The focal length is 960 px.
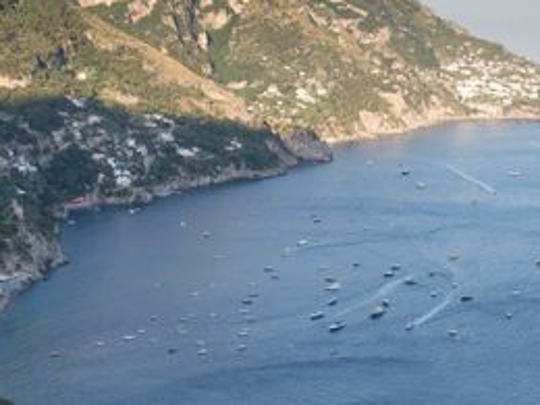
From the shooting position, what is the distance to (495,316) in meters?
60.5

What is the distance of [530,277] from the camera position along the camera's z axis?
227 ft

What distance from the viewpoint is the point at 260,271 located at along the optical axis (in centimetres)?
7613

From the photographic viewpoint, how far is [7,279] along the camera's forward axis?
75519 millimetres

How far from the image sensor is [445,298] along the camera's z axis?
65.5 m

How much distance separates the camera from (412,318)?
201ft

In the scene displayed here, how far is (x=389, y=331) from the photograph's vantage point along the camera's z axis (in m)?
59.1
